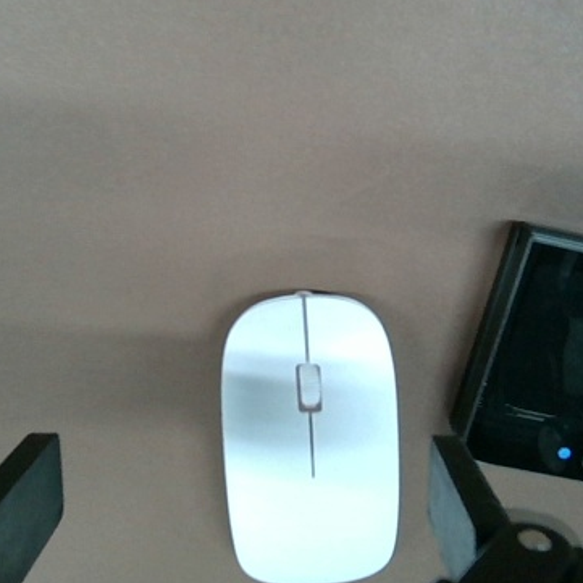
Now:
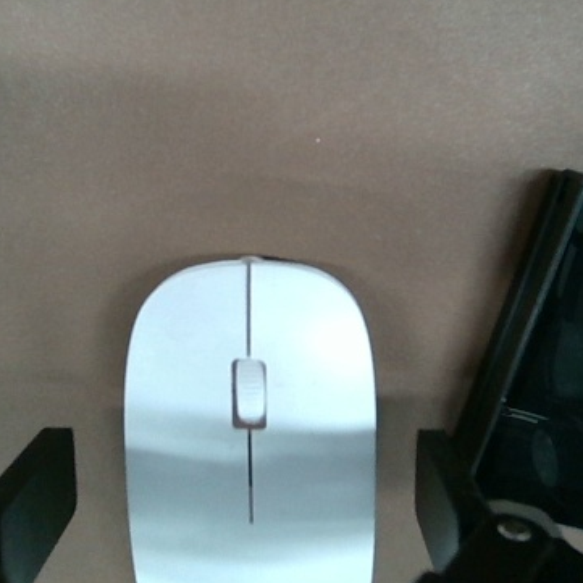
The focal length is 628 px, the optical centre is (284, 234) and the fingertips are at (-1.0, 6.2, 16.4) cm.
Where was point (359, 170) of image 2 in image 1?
[377, 227]
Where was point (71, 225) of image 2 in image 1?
[176, 273]
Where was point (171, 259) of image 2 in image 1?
[247, 294]
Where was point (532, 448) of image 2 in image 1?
[505, 418]
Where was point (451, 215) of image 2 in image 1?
[442, 255]
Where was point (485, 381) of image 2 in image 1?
[471, 375]
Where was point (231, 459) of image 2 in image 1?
[298, 432]
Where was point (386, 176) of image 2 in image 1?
[396, 231]
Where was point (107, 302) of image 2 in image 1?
[201, 326]
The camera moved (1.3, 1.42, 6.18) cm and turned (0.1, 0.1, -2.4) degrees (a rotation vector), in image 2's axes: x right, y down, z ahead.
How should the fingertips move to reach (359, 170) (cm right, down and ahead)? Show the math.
In image 1: (377, 227)
Lens distortion: small
Without the rotation = (377, 227) rotated by (-0.1, -0.1, 2.4) degrees = (376, 232)
Disparity in y = 232 - 170 = 62 px
Pixels from centre = 232 - 234 = -2 px
Depth = (focal length × move down - pixels from centre × move ahead) / disparity = (628 × 1.42 - (-2) × 6.18) / 62 = (891.76 - (-12.36)) / 62 = 904.12 / 62 = 14.6 cm
Right of the camera = (x - centre x) × depth / focal length = (359 - 284) × 14.6 / 628 = 1.7 cm
Down from the camera = (y - centre y) × depth / focal length = (170 - 234) × 14.6 / 628 = -1.5 cm
From the fingertips = (right, down, depth) - fingertips = (1.7, -1.5, 14.6) - (-1.0, 6.2, 16.4) = (2.7, -7.7, -1.8) cm
Between the fingers? no
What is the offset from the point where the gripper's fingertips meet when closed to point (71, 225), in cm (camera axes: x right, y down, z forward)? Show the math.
In image 1: (176, 273)
Lens distortion: small
Without the rotation = (176, 273) rotated by (-0.1, -0.1, 2.4) degrees = (173, 270)
Disparity in x = 173 - 71 = 102 px
Pixels from centre = 173 - 284 = -111 px
Depth = (focal length × move right - pixels from centre × move ahead) / disparity = (628 × 1.3 - (-111) × 6.18) / 102 = (816.4 - (-685.98)) / 102 = 1502.38 / 102 = 14.7 cm
Right of the camera = (x - centre x) × depth / focal length = (71 - 284) × 14.7 / 628 = -5.0 cm
Down from the camera = (y - centre y) × depth / focal length = (225 - 234) × 14.7 / 628 = -0.2 cm
From the fingertips = (right, down, depth) - fingertips = (-5.0, -0.2, 14.7) - (-1.0, 6.2, 16.4) = (-4.0, -6.4, -1.7) cm
Between the fingers? no
